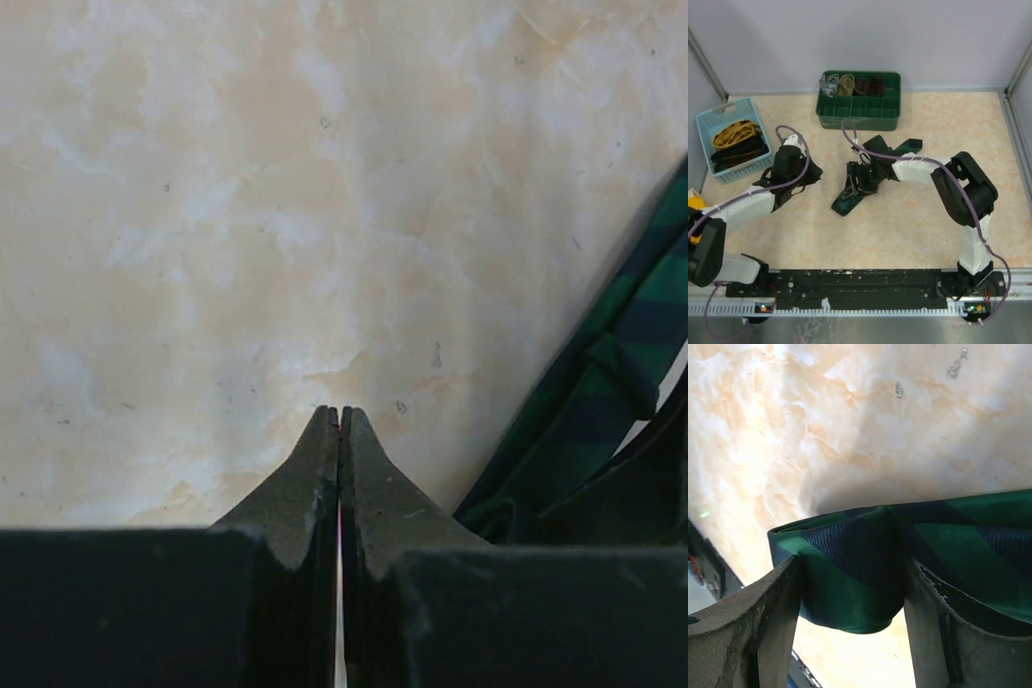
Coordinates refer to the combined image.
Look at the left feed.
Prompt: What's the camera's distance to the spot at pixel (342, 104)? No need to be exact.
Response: 9 in.

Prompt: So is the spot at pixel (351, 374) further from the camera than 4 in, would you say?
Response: Yep.

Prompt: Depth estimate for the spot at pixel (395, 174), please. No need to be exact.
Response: 9 in.

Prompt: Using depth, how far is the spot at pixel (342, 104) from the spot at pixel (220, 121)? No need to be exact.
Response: 2 in.

